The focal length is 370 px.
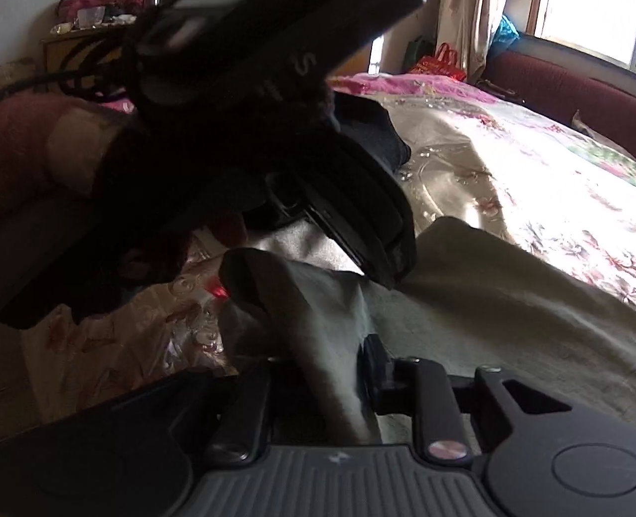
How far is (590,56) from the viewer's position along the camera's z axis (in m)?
1.554

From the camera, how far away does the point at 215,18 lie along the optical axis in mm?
66

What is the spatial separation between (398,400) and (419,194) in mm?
293

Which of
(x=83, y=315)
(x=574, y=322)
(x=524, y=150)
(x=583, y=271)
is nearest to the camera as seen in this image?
(x=83, y=315)

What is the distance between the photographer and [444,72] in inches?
81.00

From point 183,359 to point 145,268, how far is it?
8.2cm

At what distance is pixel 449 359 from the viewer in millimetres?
160

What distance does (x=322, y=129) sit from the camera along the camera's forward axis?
0.103 meters

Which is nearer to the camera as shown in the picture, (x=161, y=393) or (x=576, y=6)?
(x=161, y=393)

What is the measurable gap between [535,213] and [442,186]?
121 millimetres

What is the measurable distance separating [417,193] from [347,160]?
269 mm

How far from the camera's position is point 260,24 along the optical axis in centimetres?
6.6

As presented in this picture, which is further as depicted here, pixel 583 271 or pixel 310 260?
pixel 583 271

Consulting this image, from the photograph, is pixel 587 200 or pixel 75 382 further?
pixel 587 200

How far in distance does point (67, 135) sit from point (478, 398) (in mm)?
125

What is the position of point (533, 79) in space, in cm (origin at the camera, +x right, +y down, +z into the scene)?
(128.0, -107.9, 176.9)

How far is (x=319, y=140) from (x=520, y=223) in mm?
298

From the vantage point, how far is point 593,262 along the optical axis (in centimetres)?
31.2

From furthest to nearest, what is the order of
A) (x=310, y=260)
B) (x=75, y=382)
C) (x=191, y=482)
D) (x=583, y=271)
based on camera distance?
(x=583, y=271) → (x=310, y=260) → (x=75, y=382) → (x=191, y=482)

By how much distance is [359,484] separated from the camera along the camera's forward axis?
4.8 cm

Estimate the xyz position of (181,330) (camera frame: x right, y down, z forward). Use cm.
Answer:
(-7.7, 4.0, 19.8)

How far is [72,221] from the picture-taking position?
9.6cm

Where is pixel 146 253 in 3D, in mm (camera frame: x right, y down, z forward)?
(-60, -2, 119)
